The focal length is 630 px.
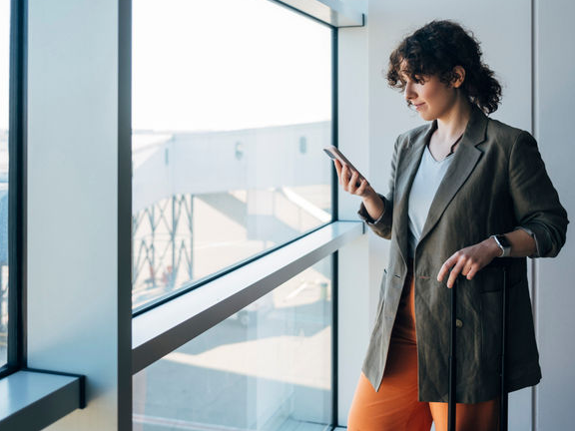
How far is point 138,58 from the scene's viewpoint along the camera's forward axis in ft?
5.14

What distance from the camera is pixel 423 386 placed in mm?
1737

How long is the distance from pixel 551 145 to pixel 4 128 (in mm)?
2290

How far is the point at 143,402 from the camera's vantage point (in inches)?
62.9

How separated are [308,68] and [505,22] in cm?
89

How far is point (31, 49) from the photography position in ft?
3.92

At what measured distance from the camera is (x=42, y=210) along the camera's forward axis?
120cm

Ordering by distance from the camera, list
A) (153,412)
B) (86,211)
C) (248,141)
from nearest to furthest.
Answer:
(86,211) < (153,412) < (248,141)

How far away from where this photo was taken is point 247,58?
221 cm

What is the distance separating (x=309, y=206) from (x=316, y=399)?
96 cm

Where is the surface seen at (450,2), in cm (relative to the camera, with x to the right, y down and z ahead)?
(74, -97, 290)

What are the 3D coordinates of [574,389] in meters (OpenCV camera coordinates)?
(1.25, 0.76, 2.79)

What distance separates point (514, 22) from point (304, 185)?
1.16m

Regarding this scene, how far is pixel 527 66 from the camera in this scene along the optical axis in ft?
9.15

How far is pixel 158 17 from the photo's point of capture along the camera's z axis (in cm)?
165

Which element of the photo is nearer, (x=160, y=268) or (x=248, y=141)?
(x=160, y=268)

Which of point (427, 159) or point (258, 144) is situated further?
point (258, 144)

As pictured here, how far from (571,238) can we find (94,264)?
7.33ft

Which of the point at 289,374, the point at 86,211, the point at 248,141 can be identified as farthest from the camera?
the point at 289,374

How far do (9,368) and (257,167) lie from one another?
133 centimetres

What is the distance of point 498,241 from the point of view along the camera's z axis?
63.4 inches

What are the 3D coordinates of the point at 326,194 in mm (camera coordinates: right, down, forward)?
(201, -110, 3222)

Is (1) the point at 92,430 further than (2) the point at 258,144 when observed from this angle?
No
